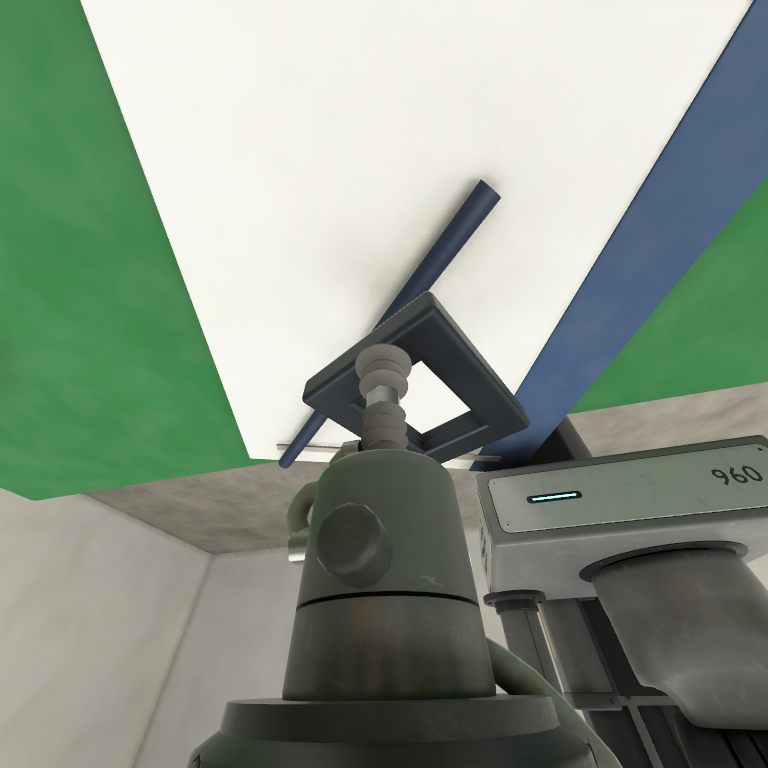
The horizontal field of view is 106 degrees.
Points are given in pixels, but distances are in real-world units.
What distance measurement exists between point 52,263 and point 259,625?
126.03 inches

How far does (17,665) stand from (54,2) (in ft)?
9.835

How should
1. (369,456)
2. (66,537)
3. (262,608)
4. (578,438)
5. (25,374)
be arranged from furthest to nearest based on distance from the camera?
(262,608)
(66,537)
(578,438)
(25,374)
(369,456)

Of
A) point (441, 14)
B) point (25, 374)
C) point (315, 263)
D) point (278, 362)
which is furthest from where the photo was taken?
point (25, 374)

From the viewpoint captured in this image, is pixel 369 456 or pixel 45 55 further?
pixel 45 55

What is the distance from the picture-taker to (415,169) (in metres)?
0.163

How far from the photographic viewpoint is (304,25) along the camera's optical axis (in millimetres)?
127

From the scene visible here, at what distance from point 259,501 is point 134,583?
4.035 ft

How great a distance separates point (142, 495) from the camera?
2074 mm

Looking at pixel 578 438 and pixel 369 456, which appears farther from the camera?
pixel 578 438

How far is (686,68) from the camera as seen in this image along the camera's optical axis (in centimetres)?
13.8

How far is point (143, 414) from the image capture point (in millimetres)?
321

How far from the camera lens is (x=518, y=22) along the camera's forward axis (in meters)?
0.128

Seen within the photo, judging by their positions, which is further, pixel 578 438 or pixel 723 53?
pixel 578 438

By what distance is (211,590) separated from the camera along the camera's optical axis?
273.9cm

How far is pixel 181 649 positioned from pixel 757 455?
147.61 inches

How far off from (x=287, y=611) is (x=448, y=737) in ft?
10.502

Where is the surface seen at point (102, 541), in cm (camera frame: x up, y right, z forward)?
(-116.0, -207.3, 210.0)

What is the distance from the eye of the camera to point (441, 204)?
17.5cm

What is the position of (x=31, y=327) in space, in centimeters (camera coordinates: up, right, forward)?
(4.8, -30.0, 24.3)

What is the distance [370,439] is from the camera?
92 millimetres

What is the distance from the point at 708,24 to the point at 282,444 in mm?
414

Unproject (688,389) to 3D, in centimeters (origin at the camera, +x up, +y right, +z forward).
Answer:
(-0.6, 32.6, 30.6)
